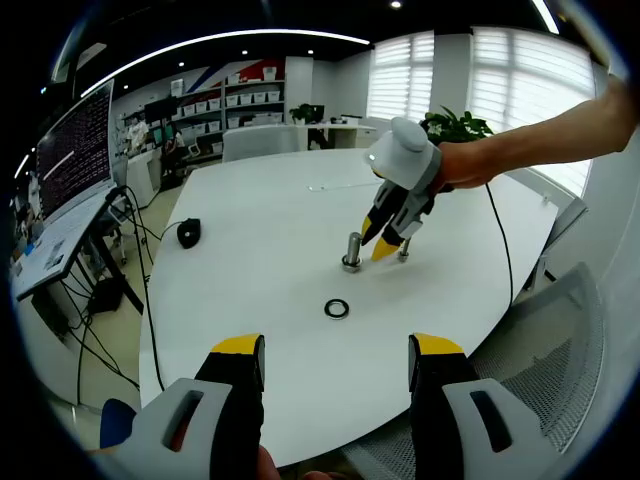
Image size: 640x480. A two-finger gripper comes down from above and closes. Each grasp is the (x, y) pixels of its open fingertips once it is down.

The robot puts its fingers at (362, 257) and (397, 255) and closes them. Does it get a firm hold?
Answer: No

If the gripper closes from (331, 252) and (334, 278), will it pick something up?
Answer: No

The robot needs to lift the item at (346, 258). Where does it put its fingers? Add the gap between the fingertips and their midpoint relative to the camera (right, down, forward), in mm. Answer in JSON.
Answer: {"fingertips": [[341, 250], [367, 251]], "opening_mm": 44, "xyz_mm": [41, 12, 348]}

